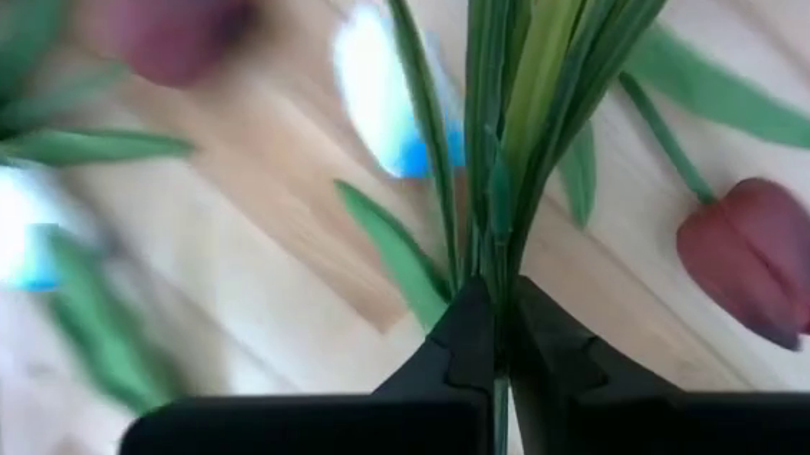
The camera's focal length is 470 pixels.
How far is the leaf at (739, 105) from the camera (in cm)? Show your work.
True size ≈ 1.4 cm
Edge pixels: (728, 125), (752, 85)
Size in pixels = √((752 - 728)² + (125 - 85)²) = 47 px
Distance from the camera = focal length · true size / size in pixels = 470 · 1.4 / 47 = 14.0 cm
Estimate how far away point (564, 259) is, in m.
0.16
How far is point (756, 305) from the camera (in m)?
0.12
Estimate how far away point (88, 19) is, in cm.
16.1
